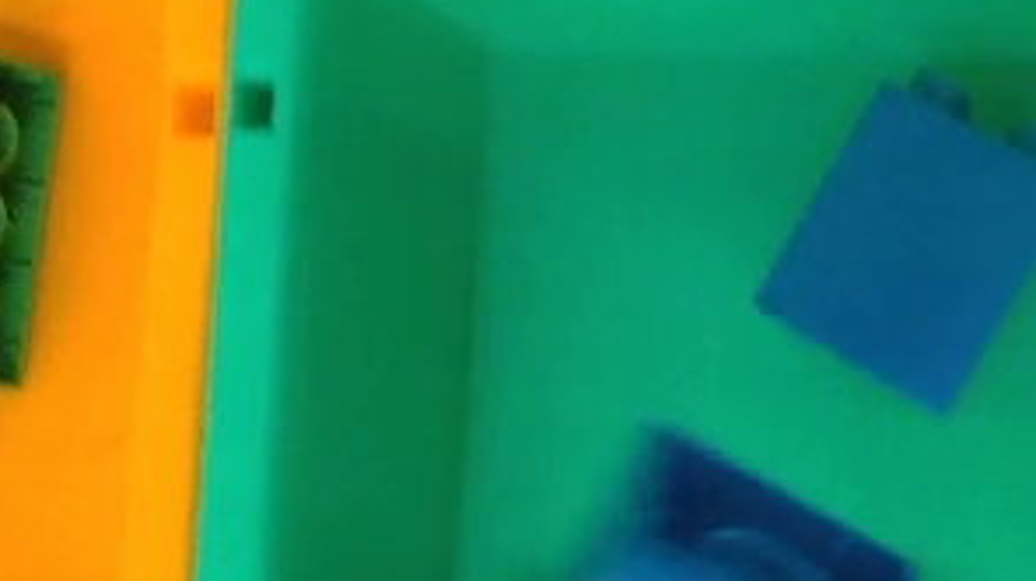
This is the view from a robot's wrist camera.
> Does the blue lego at (911, 253) have a width above 1 centimetre? Return a boolean.
true
> Against the green container at (554, 82), is the blue lego at (911, 253) positioned right or left in this shot?
right
> In this photo, which way must the green container at (554, 82) travel vertically to reach the blue lego at (911, 253): up or down?
down
